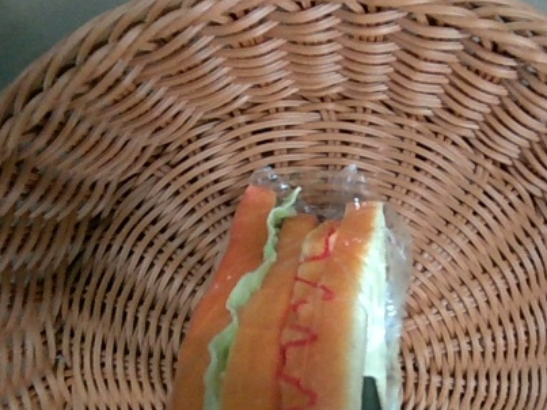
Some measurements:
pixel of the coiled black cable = not visible
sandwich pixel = <292, 352>
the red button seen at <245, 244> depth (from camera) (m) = not in this picture
